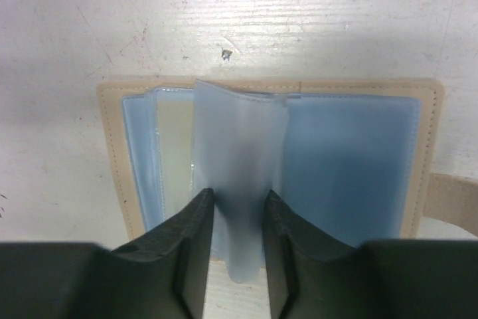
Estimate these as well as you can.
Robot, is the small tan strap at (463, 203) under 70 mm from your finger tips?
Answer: No.
